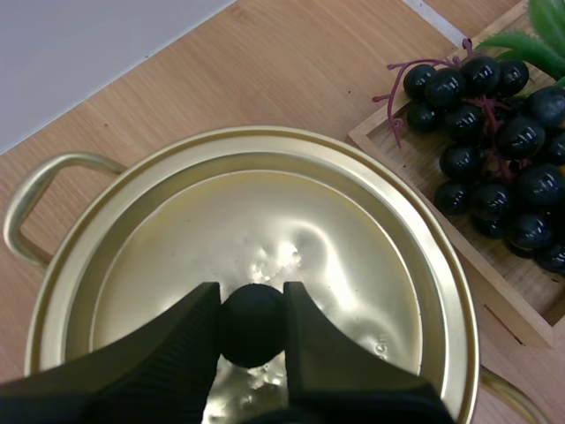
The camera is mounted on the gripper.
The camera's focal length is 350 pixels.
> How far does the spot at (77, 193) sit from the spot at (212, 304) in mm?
165 mm
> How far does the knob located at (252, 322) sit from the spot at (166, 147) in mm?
85 mm
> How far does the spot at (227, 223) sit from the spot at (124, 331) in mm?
59 mm
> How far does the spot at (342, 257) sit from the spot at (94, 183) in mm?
179 mm
